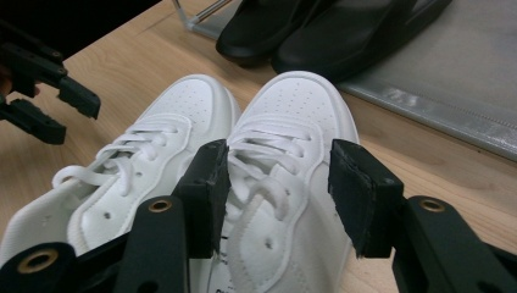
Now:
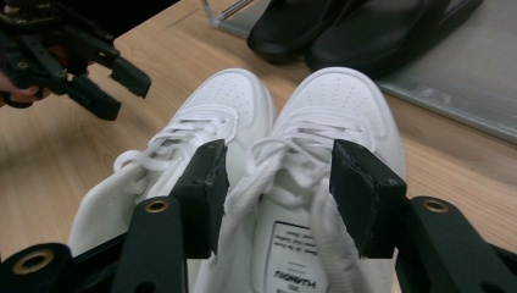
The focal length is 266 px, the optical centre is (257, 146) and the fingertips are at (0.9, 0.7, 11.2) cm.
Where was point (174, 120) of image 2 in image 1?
[127, 131]
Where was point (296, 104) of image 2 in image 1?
[253, 111]
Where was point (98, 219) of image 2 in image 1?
[30, 240]
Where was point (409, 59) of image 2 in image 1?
[376, 60]
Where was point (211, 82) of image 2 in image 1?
[172, 89]
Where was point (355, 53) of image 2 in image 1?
[321, 55]
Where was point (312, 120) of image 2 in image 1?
[262, 129]
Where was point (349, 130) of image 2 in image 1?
[297, 138]
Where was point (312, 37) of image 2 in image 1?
[280, 39]
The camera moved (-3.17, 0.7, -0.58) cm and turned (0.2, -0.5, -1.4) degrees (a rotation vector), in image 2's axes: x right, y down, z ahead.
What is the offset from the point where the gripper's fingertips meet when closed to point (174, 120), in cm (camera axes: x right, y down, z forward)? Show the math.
Match in image 1: (127, 131)
Lens distortion: small
Corrected for the turn = (127, 131) rotated by (-0.2, 0.5, 1.4) degrees = (130, 129)
Disparity in x = 130 - 174 = -44 px
Pixels from centre = 130 - 257 = -127 px
Depth = (focal length · move right - pixels from centre · move ahead) / disparity = (266 · (-3.17) - (-127) · (-0.58)) / (-44) = (-843.22 - 73.66) / (-44) = -916.88 / (-44) = 20.8 cm
Right of the camera = (x - centre x) · depth / focal length = (174 - 257) · 20.8 / 266 = -6.5 cm
Down from the camera = (y - centre y) · depth / focal length = (120 - 146) · 20.8 / 266 = -2.0 cm
Offset = (right, down, depth) - fingertips = (-6.5, -2.0, 20.8) - (0.9, 0.7, 11.2) = (-7.4, -2.7, 9.6) cm
Between the fingers? no
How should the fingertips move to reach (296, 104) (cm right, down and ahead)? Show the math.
Match in image 1: (253, 111)
Lens distortion: small
Corrected for the turn = (253, 111) rotated by (-0.2, 0.5, 1.4) degrees = (256, 112)
Disparity in x = 256 - 296 = -40 px
Pixels from centre = 256 - 257 = -1 px
Depth = (focal length · move right - pixels from centre · move ahead) / disparity = (266 · (-3.17) - (-1) · (-0.58)) / (-40) = (-843.22 - 0.58) / (-40) = -843.8 / (-40) = 21.1 cm
Right of the camera = (x - centre x) · depth / focal length = (296 - 257) · 21.1 / 266 = 3.1 cm
Down from the camera = (y - centre y) · depth / focal length = (104 - 146) · 21.1 / 266 = -3.3 cm
Offset = (right, down, depth) - fingertips = (3.1, -3.3, 21.1) - (0.9, 0.7, 11.2) = (2.2, -4.0, 9.9) cm
Between the fingers? no
